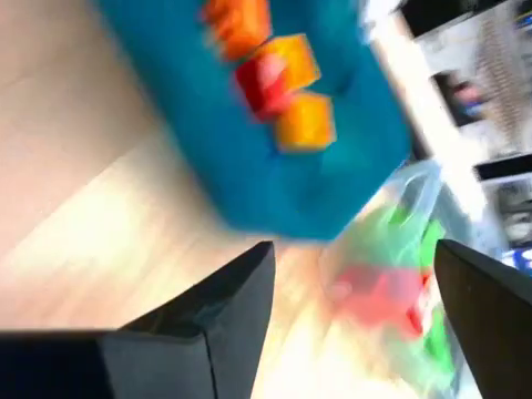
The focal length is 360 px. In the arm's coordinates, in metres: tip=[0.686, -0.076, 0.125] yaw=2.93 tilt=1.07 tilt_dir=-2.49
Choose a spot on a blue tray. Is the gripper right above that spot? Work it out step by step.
Blue tray: at (268, 208)
Spot straight below the gripper: (160, 288)
Gap right in the picture ≈ 0.029 m
Gap up in the picture ≈ 0.040 m
Picture right, in the arm's axes = (cos(yaw), sin(yaw)) = (cos(2.93), sin(2.93)) = (-0.978, 0.210)
Picture up, in the arm's axes = (-sin(yaw), cos(yaw)) = (-0.210, -0.978)
Move = gap right × picture right + gap up × picture up = 0.029 × (-0.978, 0.210) + 0.040 × (-0.210, -0.978) = (-0.037, -0.033) m
New position = tip + move = (0.686, -0.076) + (-0.037, -0.033) = (0.649, -0.109) m
Distance to move = √((-0.037)² + (-0.033)²) = 0.050 m
Lined up (within 0.02 m)? 0.050 ≥ 0.02, so no
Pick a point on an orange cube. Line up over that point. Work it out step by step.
Orange cube: at (306, 123)
Spot straight below the gripper: (160, 288)
Gap right in the picture ≈ 0.054 m
Gap up in the picture ≈ 0.102 m
Picture right, in the arm's axes = (cos(yaw), sin(yaw)) = (cos(2.93), sin(2.93)) = (-0.978, 0.210)
Picture up, in the arm's axes = (-sin(yaw), cos(yaw)) = (-0.210, -0.978)
Move = gap right × picture right + gap up × picture up = 0.054 × (-0.978, 0.210) + 0.102 × (-0.210, -0.978) = (-0.074, -0.088) m
New position = tip + move = (0.686, -0.076) + (-0.074, -0.088) = (0.612, -0.164) m
Distance to move = √((-0.074)² + (-0.088)²) = 0.115 m
Lined up already (within 0.02 m)? 0.115 ≥ 0.02, so no
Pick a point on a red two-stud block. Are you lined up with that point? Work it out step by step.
Red two-stud block: at (262, 75)
Spot straight below the gripper: (160, 288)
Gap right in the picture ≈ 0.021 m
Gap up in the picture ≈ 0.120 m
Picture right, in the arm's axes = (cos(yaw), sin(yaw)) = (cos(2.93), sin(2.93)) = (-0.978, 0.210)
Picture up, in the arm's axes = (-sin(yaw), cos(yaw)) = (-0.210, -0.978)
Move = gap right × picture right + gap up × picture up = 0.021 × (-0.978, 0.210) + 0.120 × (-0.210, -0.978) = (-0.046, -0.113) m
New position = tip + move = (0.686, -0.076) + (-0.046, -0.113) = (0.640, -0.189) m
Distance to move = √((-0.046)² + (-0.113)²) = 0.122 m
Lined up (within 0.02 m)? 0.122 ≥ 0.02, so no
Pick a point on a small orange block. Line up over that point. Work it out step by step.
Small orange block: at (236, 18)
Spot straight below the gripper: (160, 288)
Gap right in the picture ≈ -0.003 m
Gap up in the picture ≈ 0.142 m
Picture right, in the arm's axes = (cos(yaw), sin(yaw)) = (cos(2.93), sin(2.93)) = (-0.978, 0.210)
Picture up, in the arm's axes = (-sin(yaw), cos(yaw)) = (-0.210, -0.978)
Move = gap right × picture right + gap up × picture up = -0.003 × (-0.978, 0.210) + 0.142 × (-0.210, -0.978) = (-0.027, -0.140) m
New position = tip + move = (0.686, -0.076) + (-0.027, -0.140) = (0.659, -0.216) m
Distance to move = √((-0.027)² + (-0.140)²) = 0.143 m
Lined up already (within 0.02 m)? 0.143 ≥ 0.02, so no
